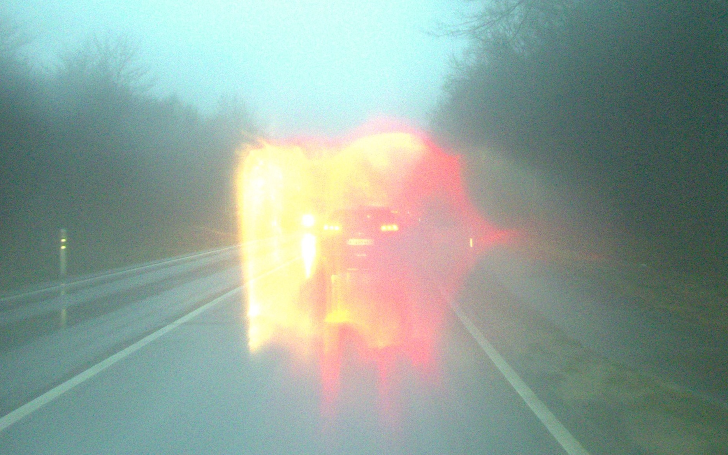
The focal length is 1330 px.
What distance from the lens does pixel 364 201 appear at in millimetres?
24767

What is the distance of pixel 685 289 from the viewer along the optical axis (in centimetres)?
2368

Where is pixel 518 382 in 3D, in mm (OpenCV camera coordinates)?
(1360, 1351, 11744)

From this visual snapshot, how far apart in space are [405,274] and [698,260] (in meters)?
16.1

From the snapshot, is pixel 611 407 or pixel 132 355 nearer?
pixel 611 407

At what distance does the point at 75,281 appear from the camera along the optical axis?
30061 millimetres

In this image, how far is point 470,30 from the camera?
3265cm

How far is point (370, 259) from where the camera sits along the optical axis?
80.6ft

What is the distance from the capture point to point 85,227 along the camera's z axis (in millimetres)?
30246

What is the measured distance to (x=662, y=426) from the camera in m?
9.31

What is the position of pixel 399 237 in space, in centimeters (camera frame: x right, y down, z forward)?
(65, 19, 2466)

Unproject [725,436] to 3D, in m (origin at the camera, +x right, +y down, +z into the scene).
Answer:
(2.46, 1.41, 9.07)

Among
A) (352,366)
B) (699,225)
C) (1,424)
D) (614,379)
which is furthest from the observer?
(699,225)

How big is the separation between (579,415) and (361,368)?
1489 centimetres

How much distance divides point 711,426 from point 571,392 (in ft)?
5.46

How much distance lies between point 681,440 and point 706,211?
31016 mm

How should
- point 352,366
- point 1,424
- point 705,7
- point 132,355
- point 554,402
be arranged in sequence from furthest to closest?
1. point 705,7
2. point 352,366
3. point 132,355
4. point 554,402
5. point 1,424

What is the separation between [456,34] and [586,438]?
2458cm

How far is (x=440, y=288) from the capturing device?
2459cm

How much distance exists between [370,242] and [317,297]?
1409 mm

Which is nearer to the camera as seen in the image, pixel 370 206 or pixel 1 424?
pixel 1 424

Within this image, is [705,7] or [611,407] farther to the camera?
[705,7]

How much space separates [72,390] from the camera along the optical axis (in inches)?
437
